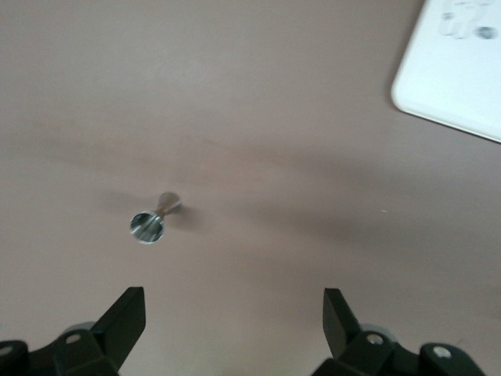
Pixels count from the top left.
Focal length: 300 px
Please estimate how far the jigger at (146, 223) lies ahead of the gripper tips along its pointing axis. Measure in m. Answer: Roughly 0.272 m.
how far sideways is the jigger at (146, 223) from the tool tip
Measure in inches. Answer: Should be 5.6 in left.
